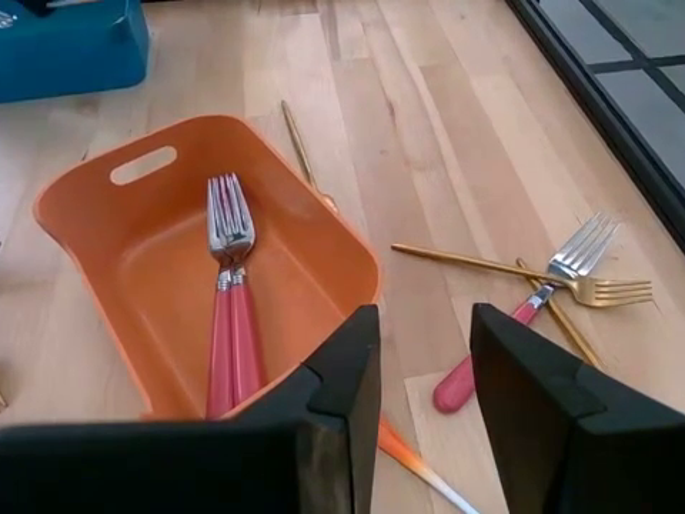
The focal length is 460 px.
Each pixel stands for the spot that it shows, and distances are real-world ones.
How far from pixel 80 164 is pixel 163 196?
0.06 m

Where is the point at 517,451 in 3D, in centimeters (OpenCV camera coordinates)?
(2.9, 3.3, 7.6)

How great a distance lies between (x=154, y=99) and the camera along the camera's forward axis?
48.4 centimetres

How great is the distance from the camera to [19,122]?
468 millimetres

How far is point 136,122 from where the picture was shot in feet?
1.52

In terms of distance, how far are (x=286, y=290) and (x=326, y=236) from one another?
60 millimetres

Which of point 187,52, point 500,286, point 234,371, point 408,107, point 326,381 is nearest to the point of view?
point 326,381

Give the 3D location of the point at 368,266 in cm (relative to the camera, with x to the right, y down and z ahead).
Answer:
(1.5, 0.5, 26.6)

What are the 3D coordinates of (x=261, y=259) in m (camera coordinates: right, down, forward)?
(-0.060, 0.002, 0.357)

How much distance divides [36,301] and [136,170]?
11.7 centimetres

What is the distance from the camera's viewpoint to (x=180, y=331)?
1.063 ft

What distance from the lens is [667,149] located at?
5.395 ft

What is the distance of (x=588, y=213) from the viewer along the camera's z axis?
0.38 meters

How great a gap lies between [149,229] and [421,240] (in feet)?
0.69

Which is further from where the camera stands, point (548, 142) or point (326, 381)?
point (548, 142)

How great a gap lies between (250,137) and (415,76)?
0.24 m

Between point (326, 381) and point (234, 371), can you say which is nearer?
point (326, 381)

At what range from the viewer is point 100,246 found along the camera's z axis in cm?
33.6

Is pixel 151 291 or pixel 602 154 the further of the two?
pixel 602 154

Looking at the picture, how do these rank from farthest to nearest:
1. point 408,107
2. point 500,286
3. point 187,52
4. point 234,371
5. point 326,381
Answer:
point 187,52, point 408,107, point 500,286, point 234,371, point 326,381

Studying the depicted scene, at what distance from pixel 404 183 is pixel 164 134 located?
0.631ft

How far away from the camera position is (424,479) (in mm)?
263

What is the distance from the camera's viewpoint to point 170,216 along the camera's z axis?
369 mm
